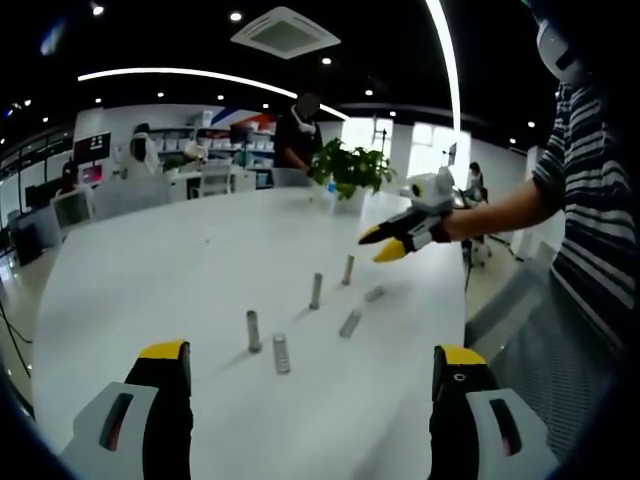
Comparing how far the potted plant located at (349, 170) and the spot at pixel (336, 296) are from the camera, the nearer is the spot at pixel (336, 296).
Between the spot at pixel (158, 260) and the spot at pixel (208, 153), the nearer to the camera turns out to be the spot at pixel (158, 260).
The potted plant located at (349, 170) lies at a distance from the spot at pixel (158, 260) of about 787 millimeters.
